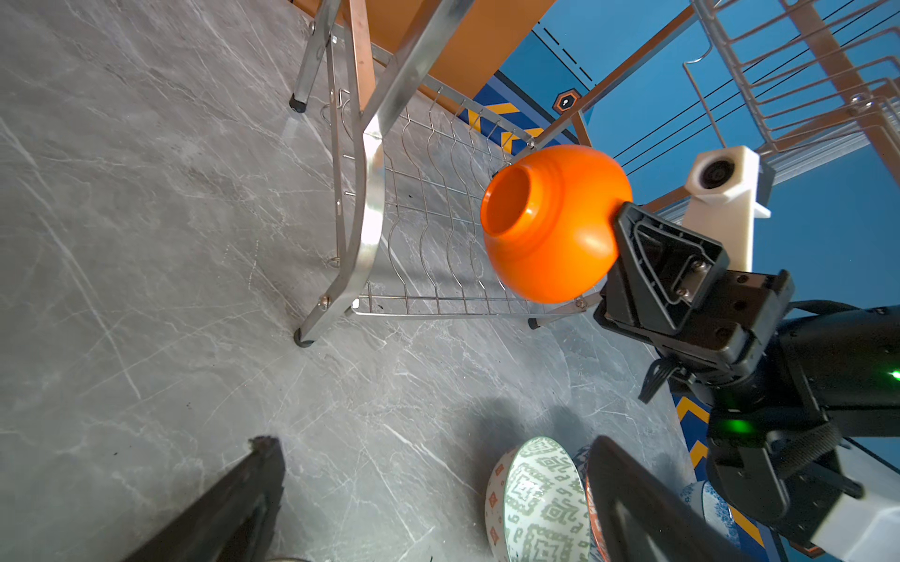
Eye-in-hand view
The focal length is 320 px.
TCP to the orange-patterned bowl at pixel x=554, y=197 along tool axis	13.1 centimeters
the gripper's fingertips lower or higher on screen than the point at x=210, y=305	lower
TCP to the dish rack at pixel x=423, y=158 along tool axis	38.5 centimeters
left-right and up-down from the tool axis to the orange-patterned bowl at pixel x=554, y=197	right by 7.4 centimeters, then up by 4.1 centimeters
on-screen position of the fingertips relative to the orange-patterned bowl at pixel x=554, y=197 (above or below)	below
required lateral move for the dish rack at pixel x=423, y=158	left
